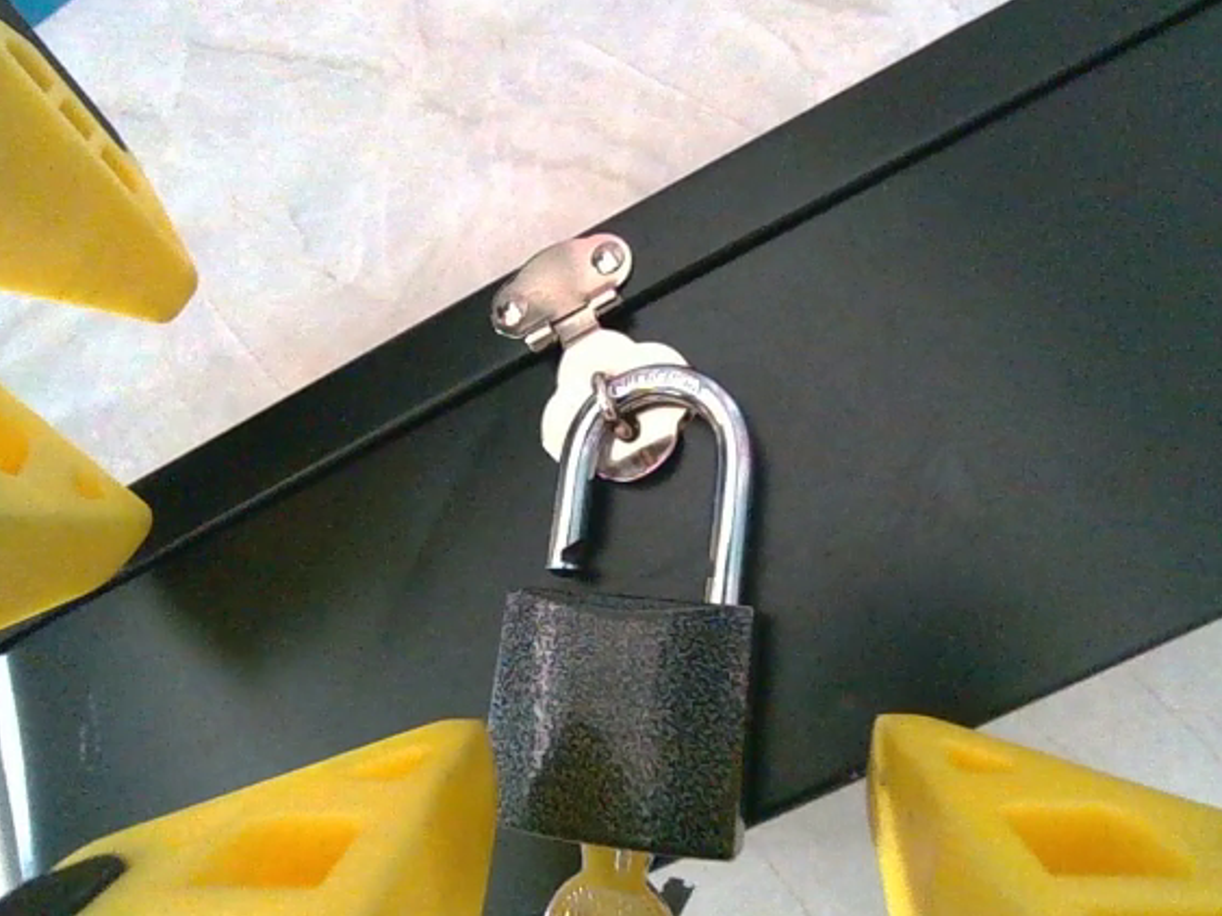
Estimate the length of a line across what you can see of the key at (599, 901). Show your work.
Physical size ≈ 1.3 cm
Edge pixels: (552, 901), (663, 901)
Apparent size = 663 - 552 = 111 px
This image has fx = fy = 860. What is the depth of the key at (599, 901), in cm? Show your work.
Depth = focal length × physical size / apparent size = 860 × 1.3 / 111 = 10.1 cm
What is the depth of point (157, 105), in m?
0.436
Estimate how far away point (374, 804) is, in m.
0.072
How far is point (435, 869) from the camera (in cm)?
7.3
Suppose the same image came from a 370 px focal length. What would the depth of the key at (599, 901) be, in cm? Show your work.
Depth = focal length × physical size / apparent size = 370 × 1.3 / 111 = 4.3 cm
